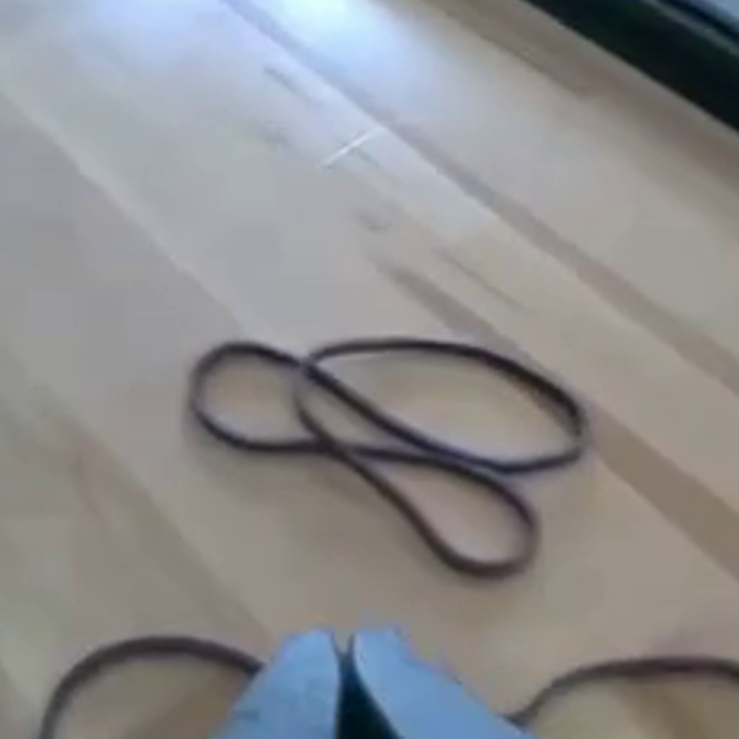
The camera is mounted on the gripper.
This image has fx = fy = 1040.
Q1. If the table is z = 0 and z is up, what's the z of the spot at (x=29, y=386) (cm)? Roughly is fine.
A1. 0

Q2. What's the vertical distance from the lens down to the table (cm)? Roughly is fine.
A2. 17

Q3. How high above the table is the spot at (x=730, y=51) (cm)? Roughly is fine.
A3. 2

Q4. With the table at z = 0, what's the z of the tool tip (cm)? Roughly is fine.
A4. 8

